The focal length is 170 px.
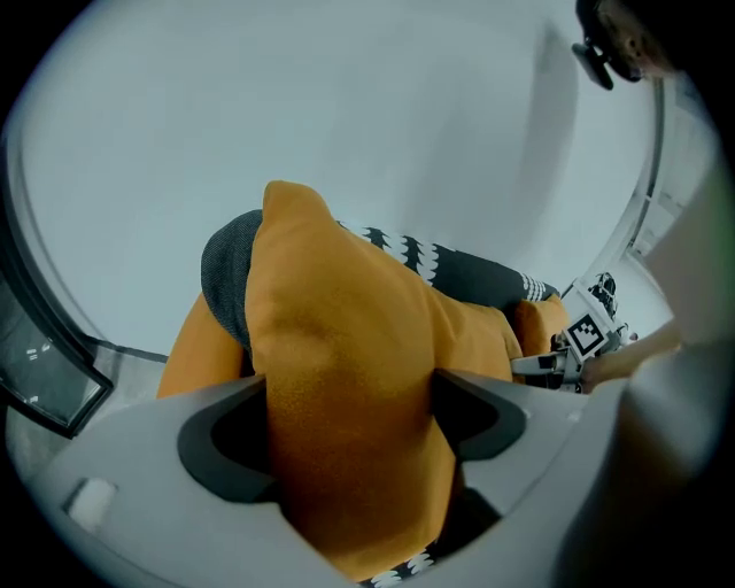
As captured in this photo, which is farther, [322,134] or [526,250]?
[526,250]

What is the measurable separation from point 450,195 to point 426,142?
4.21 inches

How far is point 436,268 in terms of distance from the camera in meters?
0.315

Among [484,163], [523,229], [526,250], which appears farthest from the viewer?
[526,250]

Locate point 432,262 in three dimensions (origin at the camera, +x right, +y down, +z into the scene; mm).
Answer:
(122, -58, 311)

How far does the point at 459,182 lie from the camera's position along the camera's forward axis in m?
0.263

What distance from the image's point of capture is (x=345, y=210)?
26.1cm

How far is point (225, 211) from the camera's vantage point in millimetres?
208

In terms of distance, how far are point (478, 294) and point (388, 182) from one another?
1.061ft

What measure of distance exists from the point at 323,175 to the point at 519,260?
626mm

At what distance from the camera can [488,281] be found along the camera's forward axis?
1.301 ft

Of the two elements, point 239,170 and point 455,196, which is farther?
point 455,196

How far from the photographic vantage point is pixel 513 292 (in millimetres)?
448

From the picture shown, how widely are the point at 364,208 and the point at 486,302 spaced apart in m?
0.376

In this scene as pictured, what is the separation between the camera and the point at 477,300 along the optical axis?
377 millimetres

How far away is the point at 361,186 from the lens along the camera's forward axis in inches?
9.50

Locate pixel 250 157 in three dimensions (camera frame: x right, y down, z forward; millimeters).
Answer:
(-157, -184, 172)
